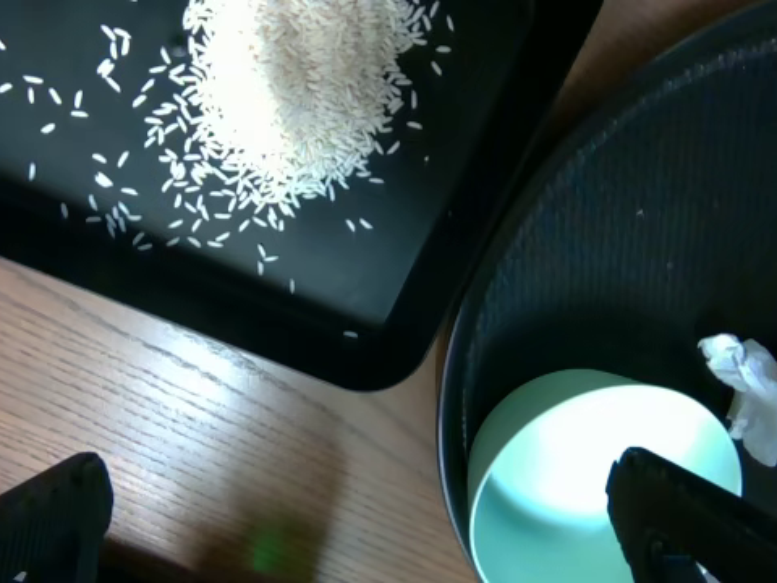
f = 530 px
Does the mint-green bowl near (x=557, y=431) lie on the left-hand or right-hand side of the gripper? Right.
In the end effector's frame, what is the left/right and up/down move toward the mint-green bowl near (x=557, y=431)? 9.8 centimetres to the right, 10.5 centimetres down.
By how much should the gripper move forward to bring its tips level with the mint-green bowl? 13.4 centimetres.
